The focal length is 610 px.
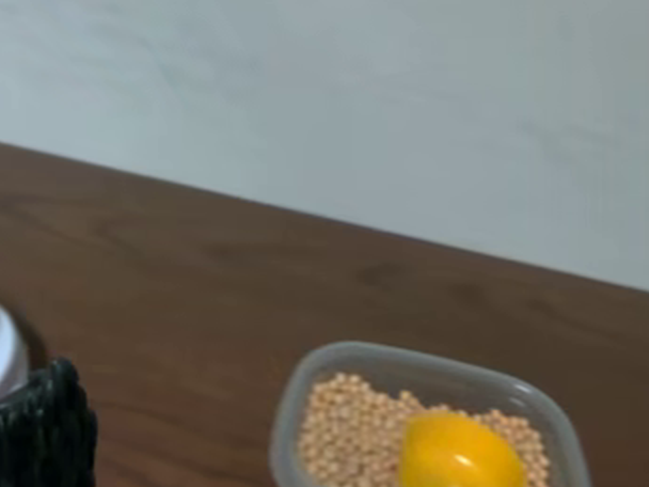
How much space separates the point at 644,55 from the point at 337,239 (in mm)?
340

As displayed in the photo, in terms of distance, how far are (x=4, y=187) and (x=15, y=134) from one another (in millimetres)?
80

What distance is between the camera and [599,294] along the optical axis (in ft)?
2.013

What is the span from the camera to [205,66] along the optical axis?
0.589m

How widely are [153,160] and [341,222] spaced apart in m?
0.205

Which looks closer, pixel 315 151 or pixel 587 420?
pixel 587 420

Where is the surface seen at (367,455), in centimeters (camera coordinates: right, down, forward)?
(2.4, 11.2, 32.9)

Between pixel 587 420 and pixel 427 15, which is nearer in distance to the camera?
pixel 587 420

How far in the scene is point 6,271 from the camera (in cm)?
49.3

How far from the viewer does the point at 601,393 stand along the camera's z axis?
0.480 meters

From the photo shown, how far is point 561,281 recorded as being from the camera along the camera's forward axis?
0.624m

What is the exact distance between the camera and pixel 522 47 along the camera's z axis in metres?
0.542

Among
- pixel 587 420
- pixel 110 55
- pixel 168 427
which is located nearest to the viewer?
pixel 168 427

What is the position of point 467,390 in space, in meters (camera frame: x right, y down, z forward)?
(0.086, 0.087, 0.364)

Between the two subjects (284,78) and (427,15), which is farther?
(284,78)

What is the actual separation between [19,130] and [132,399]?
0.378m

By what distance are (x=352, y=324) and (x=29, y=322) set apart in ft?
0.767

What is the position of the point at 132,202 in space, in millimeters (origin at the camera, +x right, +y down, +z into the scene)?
(-184, -41, 609)

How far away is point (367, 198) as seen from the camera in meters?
0.637

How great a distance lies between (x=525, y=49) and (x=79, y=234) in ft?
1.419

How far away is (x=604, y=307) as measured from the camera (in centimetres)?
59.5

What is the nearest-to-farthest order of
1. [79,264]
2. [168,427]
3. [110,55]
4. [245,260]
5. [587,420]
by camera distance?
[168,427] → [587,420] → [79,264] → [245,260] → [110,55]

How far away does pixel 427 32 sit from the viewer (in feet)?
1.793
